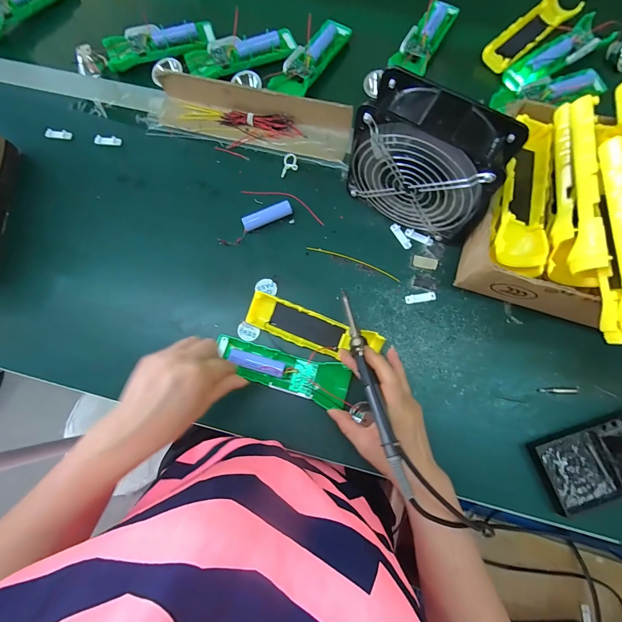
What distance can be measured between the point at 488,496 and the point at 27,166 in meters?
0.751

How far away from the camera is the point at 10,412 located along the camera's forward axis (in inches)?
47.14

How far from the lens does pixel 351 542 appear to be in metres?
0.221

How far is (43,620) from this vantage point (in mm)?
156

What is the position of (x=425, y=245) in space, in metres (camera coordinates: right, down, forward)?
(0.151, -0.086, 0.414)

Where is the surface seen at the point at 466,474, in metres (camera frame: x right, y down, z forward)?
(0.179, 0.189, 0.365)

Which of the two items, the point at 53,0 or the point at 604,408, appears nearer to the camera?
the point at 604,408

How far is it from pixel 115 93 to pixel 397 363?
58.2 centimetres

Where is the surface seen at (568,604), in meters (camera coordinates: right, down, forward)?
(0.385, 0.440, 0.473)

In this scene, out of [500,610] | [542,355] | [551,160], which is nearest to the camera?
[500,610]

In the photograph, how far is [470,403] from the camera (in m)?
0.374

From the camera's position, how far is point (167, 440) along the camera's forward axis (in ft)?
0.855

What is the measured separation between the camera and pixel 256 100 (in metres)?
0.442

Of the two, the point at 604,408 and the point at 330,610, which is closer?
the point at 330,610

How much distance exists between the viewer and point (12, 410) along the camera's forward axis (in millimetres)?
1199

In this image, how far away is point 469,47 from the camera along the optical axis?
51.8 centimetres

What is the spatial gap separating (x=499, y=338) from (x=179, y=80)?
54.8 cm

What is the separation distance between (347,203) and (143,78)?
0.410m

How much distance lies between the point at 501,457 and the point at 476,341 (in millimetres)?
136

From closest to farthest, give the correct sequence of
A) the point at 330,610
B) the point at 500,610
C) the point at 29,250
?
the point at 330,610
the point at 500,610
the point at 29,250

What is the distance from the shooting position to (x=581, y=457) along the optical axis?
0.351m

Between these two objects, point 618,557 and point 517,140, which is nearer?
point 517,140

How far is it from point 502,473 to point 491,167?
331mm
